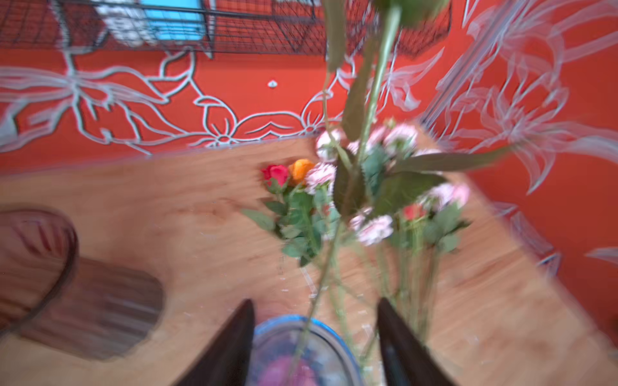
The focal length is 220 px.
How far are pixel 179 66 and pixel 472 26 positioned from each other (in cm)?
69.7

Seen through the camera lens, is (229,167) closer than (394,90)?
Yes

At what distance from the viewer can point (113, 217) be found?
0.385 m

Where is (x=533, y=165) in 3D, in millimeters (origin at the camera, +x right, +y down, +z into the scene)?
(569, -49, 561)

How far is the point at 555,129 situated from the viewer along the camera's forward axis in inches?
20.18

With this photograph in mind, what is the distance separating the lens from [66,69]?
0.328 metres

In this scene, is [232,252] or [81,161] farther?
[81,161]

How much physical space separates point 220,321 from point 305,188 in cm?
26.0

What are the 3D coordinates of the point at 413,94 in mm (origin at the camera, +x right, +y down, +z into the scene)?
(310, -268, 677)

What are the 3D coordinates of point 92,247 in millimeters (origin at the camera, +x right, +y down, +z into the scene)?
(-362, 95, 353)

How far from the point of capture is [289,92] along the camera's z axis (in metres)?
0.509

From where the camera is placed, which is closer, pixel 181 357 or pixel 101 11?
pixel 101 11

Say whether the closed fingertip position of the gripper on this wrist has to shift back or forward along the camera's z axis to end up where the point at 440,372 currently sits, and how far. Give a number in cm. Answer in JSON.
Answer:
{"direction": "back", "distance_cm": 3.6}

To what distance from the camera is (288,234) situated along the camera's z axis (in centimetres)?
43.6

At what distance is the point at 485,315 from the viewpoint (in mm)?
427

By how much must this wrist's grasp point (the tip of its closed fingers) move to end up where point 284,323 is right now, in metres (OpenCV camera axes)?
(-0.021, 0.046, 0.069)

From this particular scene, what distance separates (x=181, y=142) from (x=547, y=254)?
959 mm

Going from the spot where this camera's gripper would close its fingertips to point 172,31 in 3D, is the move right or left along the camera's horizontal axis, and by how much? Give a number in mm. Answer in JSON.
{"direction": "left", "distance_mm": 143}

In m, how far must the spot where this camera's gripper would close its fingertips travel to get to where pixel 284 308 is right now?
0.308

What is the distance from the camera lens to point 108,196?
40.3 cm

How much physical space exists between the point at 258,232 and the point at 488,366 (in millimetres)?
468

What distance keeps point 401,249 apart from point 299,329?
1.181ft

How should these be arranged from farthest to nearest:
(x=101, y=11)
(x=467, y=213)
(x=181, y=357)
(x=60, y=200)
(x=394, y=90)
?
(x=394, y=90)
(x=467, y=213)
(x=60, y=200)
(x=181, y=357)
(x=101, y=11)

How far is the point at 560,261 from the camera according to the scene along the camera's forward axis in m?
0.547

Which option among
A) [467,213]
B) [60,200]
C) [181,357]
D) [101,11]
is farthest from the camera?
[467,213]

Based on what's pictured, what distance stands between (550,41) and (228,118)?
75.7cm

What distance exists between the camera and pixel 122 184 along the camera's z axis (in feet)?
1.381
